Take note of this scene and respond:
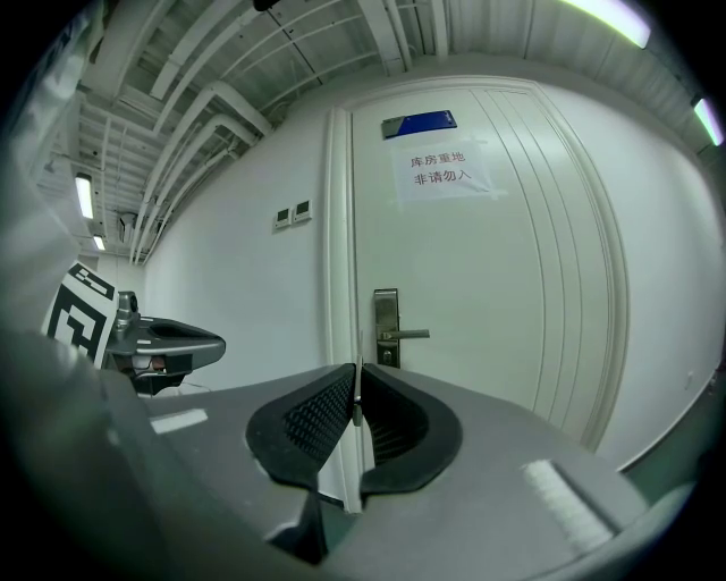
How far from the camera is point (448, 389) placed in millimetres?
72

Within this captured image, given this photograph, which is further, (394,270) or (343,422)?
(394,270)

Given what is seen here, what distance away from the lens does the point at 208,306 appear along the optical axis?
0.87m

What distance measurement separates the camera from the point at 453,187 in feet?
1.44

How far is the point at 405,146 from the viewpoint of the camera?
0.50 meters

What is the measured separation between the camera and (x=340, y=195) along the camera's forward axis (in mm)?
560

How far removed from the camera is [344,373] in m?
0.09

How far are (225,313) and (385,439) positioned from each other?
1.05 metres

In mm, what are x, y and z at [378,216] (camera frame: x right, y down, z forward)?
(49, -223, 517)

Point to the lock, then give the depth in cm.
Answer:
(387, 323), 47.7 cm

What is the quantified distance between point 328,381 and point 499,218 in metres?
0.57

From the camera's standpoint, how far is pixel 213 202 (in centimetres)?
97.5

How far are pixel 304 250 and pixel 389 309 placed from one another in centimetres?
37.8

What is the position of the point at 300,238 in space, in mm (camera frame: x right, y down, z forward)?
(-241, -184, 623)

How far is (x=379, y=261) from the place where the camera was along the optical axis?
0.51 meters

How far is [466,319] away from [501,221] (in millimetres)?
296

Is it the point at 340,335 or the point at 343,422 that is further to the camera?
the point at 340,335

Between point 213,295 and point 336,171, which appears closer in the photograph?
point 336,171
